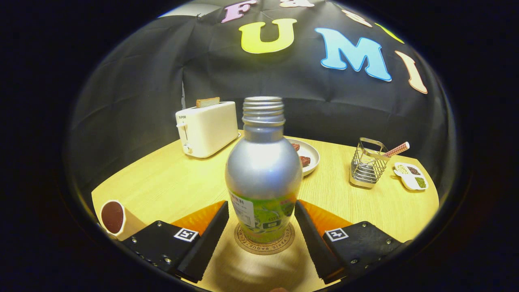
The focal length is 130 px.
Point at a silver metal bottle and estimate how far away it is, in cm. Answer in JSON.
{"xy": [263, 170], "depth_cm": 8.2}
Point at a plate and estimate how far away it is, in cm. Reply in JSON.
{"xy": [311, 154], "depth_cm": 35.0}
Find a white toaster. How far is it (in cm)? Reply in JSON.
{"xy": [207, 129], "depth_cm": 37.5}
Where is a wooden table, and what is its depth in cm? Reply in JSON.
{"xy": [170, 178], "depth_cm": 30.2}
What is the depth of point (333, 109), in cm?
43.4
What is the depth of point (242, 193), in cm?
8.5
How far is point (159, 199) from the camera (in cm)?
22.6
